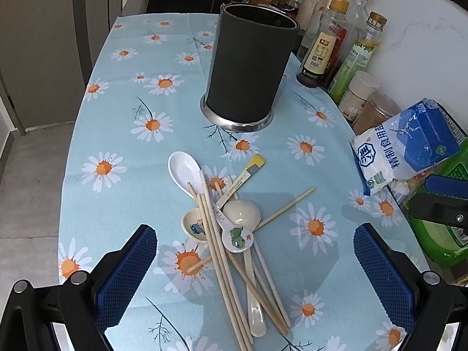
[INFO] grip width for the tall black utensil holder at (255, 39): 10 cm
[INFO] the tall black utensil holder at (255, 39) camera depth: 26 cm
